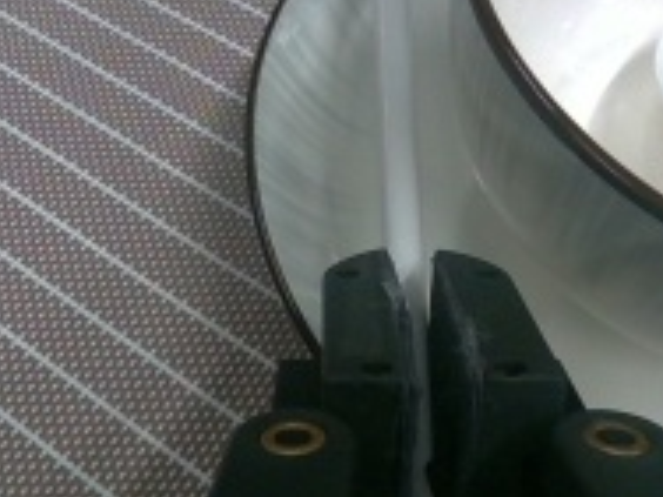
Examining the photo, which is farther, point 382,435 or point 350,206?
point 350,206

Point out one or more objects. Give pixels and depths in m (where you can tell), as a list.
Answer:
- bowl (580, 29): 0.148 m
- thin white stick (396, 135)

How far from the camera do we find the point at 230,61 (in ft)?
0.64

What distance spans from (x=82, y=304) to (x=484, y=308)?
99 mm

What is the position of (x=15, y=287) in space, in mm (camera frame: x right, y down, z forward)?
(-67, 8, 162)

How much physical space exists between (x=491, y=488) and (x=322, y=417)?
19 mm

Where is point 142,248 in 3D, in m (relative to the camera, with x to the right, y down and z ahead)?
(-0.041, 0.000, 0.167)

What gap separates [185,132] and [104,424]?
0.07 meters

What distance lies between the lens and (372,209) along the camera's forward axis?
154 millimetres

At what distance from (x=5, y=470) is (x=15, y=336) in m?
0.03

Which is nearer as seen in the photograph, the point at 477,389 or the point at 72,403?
the point at 477,389

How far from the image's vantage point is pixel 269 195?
13.6cm

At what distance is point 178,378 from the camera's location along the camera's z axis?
152mm

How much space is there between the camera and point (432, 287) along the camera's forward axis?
4.07 inches

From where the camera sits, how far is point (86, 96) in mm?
188

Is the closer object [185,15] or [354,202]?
[354,202]

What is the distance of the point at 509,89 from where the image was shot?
0.313 ft

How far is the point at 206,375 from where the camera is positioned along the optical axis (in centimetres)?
15.2
